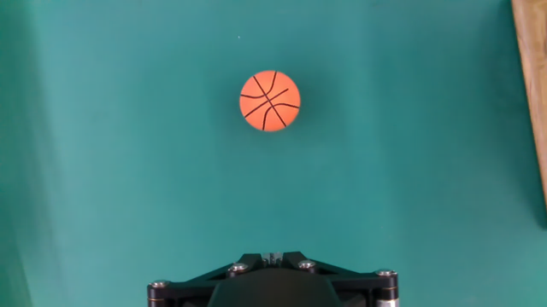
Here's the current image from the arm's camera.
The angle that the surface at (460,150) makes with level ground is 0°.
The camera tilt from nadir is 7°.
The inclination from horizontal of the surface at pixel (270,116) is 29°.
